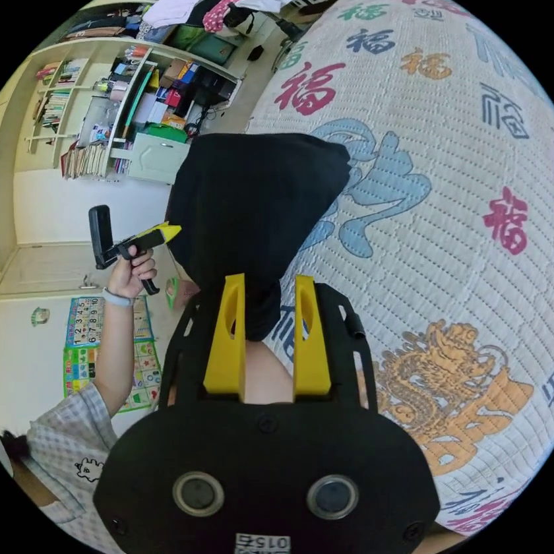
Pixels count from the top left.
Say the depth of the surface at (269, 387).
The distance from the camera to the surface at (269, 387) is 23.1 cm.
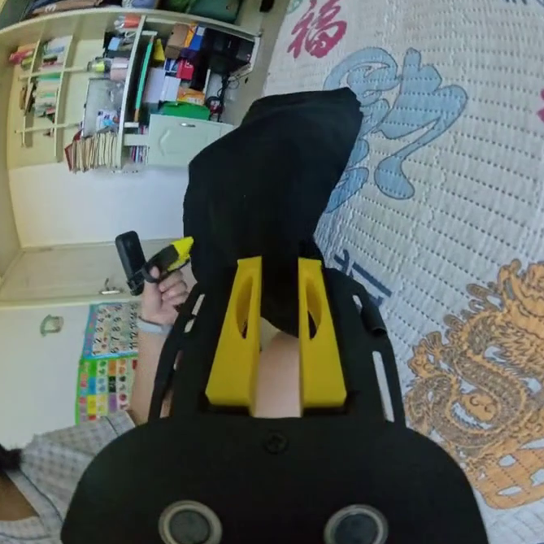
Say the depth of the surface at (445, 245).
The distance from the camera to the surface at (445, 245) is 13.1 cm.
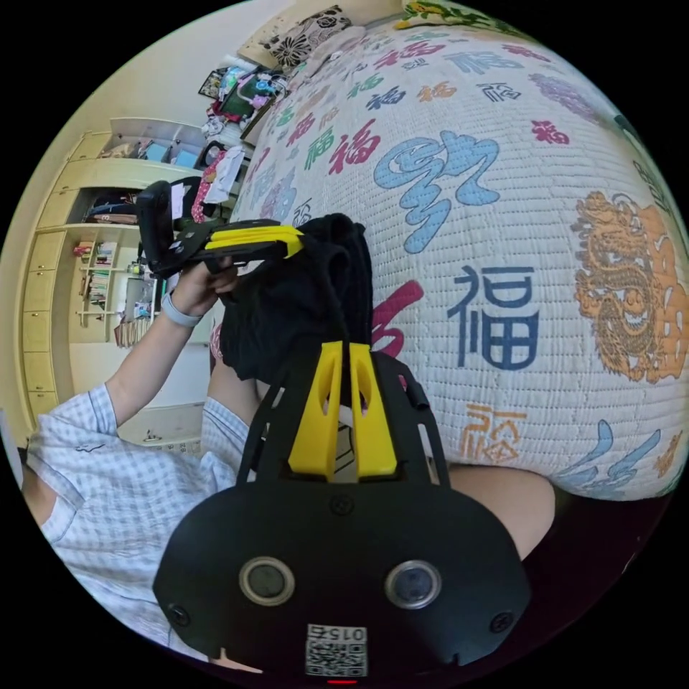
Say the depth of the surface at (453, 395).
The distance from the camera to the surface at (453, 395) is 18.4 cm.
